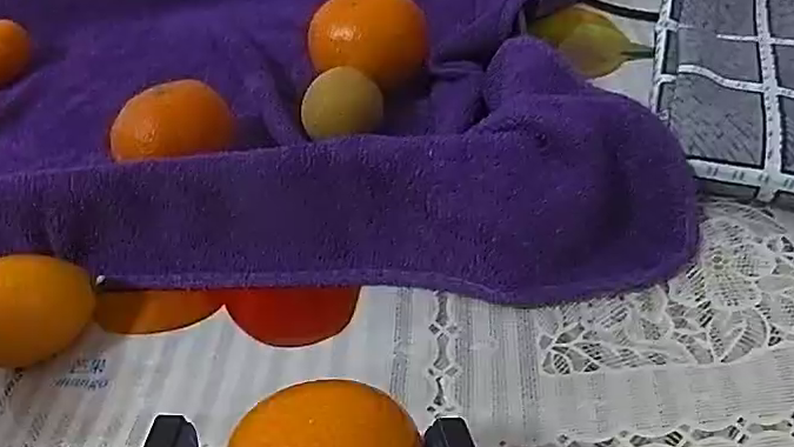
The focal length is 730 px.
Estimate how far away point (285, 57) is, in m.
0.302
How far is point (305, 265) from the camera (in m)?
0.198
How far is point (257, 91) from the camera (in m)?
0.266
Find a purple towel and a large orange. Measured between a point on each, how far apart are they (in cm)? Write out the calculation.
Purple towel: at (507, 181), depth ≈ 16.9 cm
Large orange: at (174, 118), depth ≈ 22.6 cm
Difference across the image ≈ 9.4 cm
Depth difference = 22.6 - 16.9 = 5.7 cm
Distance = √(difference across the image² + depth difference²) = √(9.4² + 5.7²) = 11.0 cm
